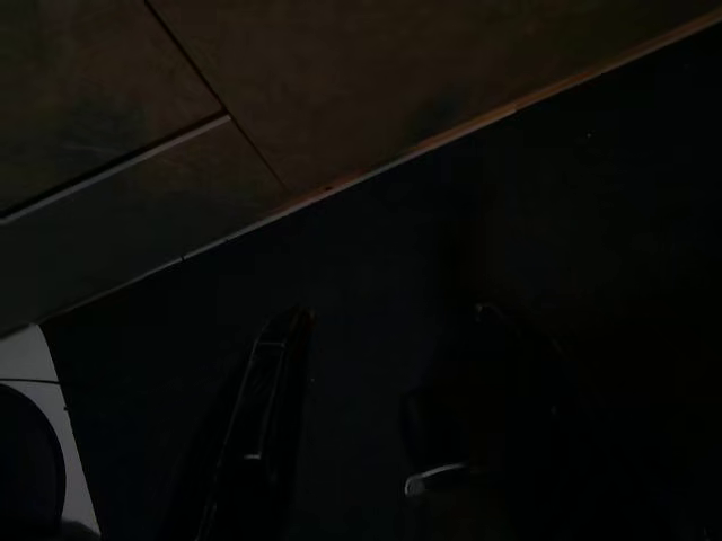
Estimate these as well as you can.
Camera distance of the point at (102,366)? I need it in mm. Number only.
759
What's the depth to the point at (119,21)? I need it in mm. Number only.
286
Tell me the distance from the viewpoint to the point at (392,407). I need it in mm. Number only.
703
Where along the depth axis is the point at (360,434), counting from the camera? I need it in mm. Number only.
701
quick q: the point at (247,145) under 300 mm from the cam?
No
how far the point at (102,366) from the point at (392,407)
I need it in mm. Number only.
482
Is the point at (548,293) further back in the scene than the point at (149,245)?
Yes
